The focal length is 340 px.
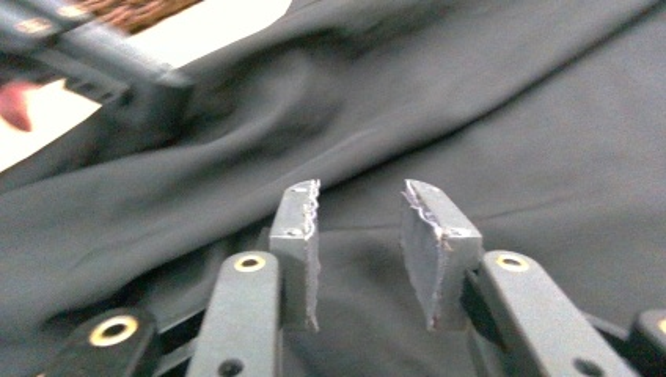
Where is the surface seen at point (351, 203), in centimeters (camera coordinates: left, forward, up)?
(-1.1, 20.1, -0.9)

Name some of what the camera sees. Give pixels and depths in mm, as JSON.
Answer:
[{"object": "trousers", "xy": [509, 118], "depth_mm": 206}]

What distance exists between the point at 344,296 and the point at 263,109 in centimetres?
12.3

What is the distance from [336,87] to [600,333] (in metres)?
0.20

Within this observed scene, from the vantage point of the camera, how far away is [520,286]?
0.06 meters

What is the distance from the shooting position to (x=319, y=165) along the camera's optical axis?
0.647ft

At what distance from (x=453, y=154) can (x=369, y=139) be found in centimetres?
5.0

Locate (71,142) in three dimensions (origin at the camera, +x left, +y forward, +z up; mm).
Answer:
(161, 209, 28)

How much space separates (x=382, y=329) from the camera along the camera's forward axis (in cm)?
16.2

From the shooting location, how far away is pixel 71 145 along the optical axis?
208 millimetres

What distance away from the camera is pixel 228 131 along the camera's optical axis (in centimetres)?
21.5

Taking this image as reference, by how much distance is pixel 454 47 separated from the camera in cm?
22.9

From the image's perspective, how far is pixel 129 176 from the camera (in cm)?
19.4

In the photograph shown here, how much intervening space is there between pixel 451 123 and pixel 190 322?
18.2 centimetres

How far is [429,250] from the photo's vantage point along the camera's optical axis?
8.2cm
